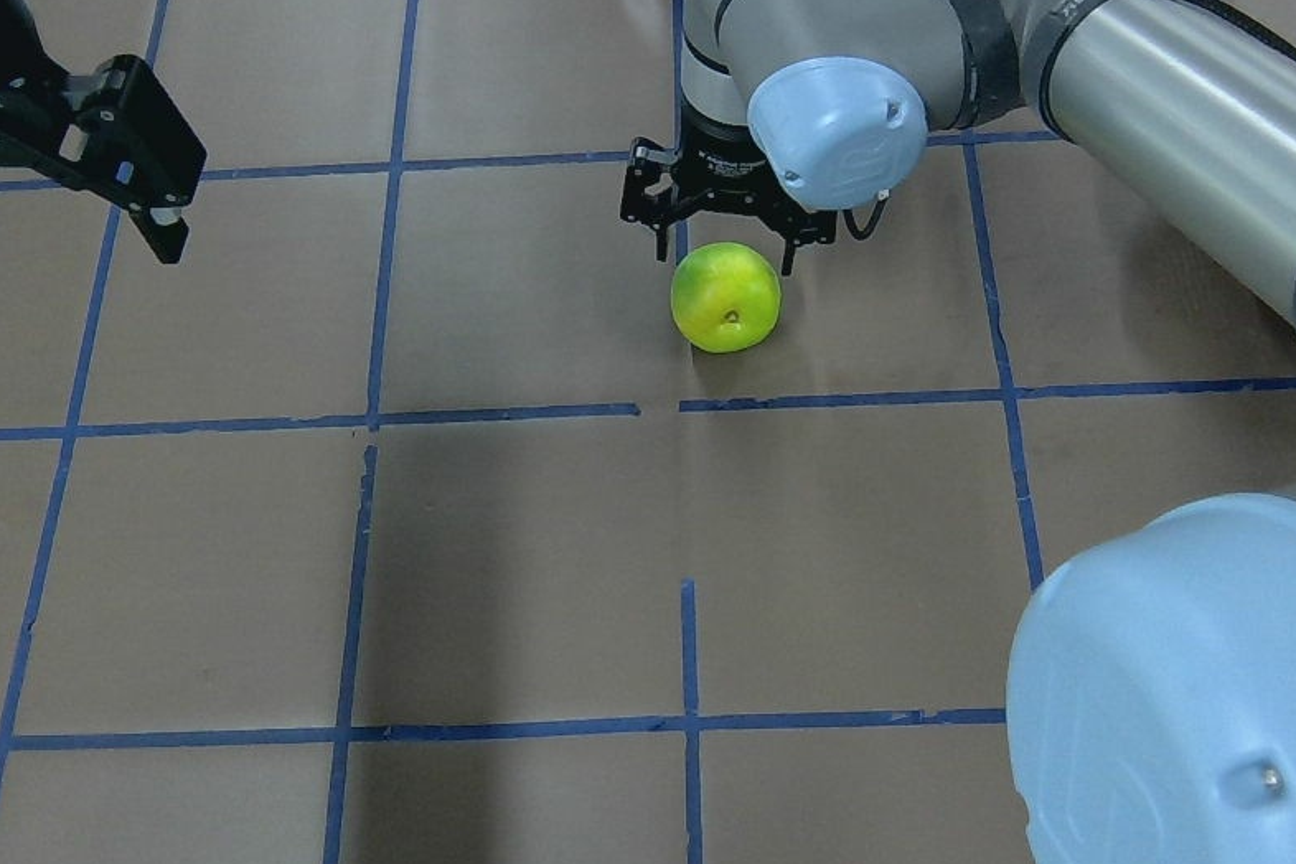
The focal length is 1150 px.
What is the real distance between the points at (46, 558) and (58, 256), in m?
0.28
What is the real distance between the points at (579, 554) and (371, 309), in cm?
27.7
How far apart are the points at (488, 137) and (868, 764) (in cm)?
60.1
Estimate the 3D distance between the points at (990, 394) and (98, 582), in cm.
68.1
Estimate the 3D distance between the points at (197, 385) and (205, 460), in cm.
6.7
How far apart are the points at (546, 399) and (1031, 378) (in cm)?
37.1
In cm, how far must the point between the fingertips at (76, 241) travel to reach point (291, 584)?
37.5
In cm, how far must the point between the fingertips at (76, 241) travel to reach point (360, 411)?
38.6
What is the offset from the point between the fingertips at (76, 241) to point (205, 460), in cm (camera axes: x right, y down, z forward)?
-8.5, 11.1, 36.4
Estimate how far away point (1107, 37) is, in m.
0.50
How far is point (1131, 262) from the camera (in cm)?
91.1
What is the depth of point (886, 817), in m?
0.75
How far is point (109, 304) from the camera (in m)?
0.95
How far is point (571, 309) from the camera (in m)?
0.93
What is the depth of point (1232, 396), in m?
0.86
